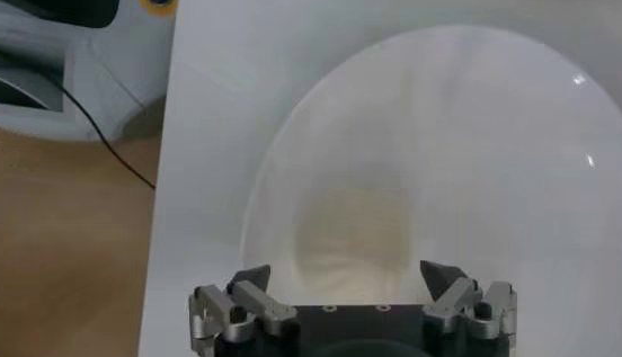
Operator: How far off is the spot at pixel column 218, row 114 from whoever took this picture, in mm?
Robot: 261 millimeters
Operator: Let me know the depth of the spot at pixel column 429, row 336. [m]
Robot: 0.144 meters
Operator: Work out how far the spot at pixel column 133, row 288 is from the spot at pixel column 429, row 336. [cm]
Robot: 92.7 centimeters
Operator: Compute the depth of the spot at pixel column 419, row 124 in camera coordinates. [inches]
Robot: 10.4 inches
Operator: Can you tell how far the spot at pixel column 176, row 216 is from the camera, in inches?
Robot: 10.2 inches
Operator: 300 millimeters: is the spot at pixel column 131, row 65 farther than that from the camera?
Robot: Yes
